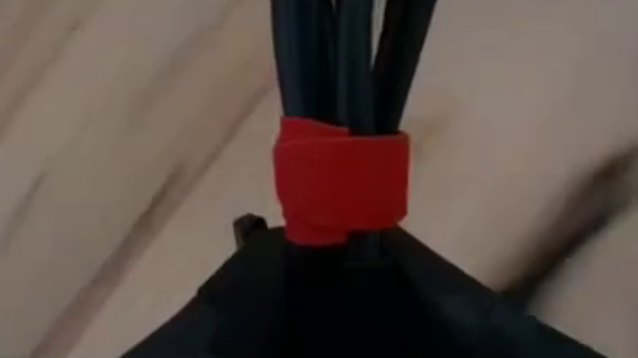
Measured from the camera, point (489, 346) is 0.065 metres away.
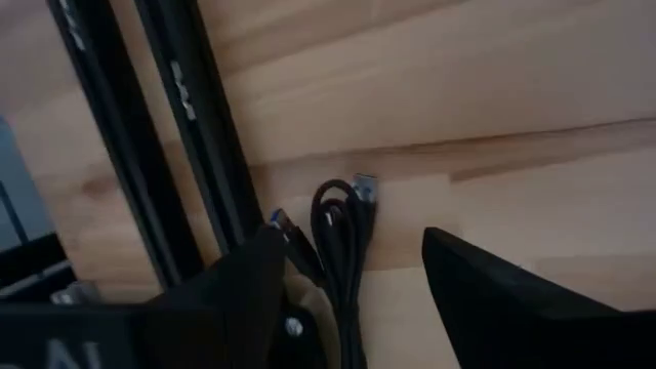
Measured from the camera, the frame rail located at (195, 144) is 0.161 metres away.
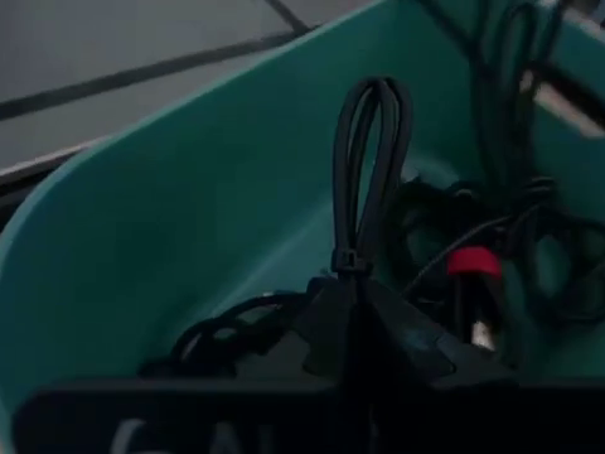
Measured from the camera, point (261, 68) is 0.142 metres away.
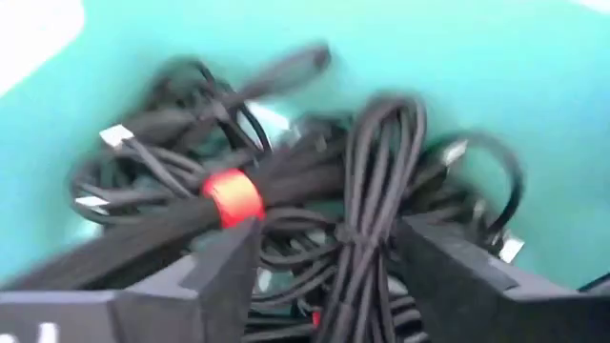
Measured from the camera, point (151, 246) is 0.115 metres away.
